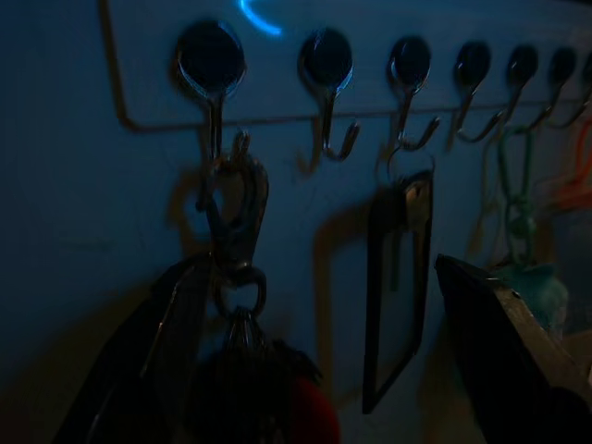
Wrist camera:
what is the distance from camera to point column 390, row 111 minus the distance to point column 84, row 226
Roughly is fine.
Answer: That's about 5 centimeters.
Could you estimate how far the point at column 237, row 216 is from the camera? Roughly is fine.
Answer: 11 centimeters, roughly.
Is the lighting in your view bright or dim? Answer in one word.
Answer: Dim
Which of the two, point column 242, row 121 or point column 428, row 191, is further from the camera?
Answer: Point column 428, row 191 is more distant.
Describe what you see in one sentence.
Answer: A row of metal hooks on a pale board holds several hanging items, including a metal clip with a ring, a dark rectangular frame-like item and something greenish on a cord, with two dark gripper fingers in the foreground.
